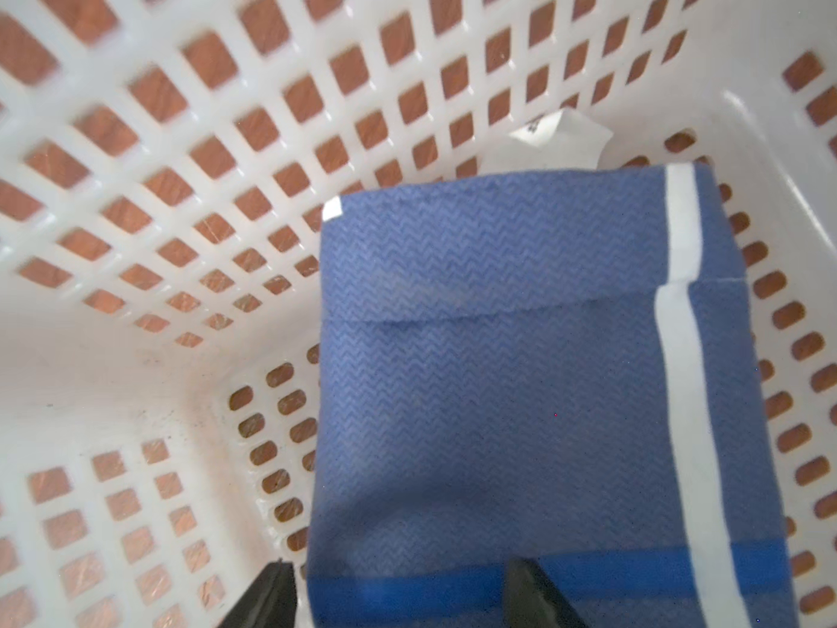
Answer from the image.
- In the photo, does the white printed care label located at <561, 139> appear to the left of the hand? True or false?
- False.
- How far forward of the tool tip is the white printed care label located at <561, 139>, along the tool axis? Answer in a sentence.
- In the pointing direction, the distance still to close between the jaws and the white printed care label located at <561, 139> is 7.5 centimeters.
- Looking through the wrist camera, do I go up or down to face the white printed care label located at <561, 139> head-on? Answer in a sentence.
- In image space, the end effector points at the white printed care label located at <561, 139> after moving up.
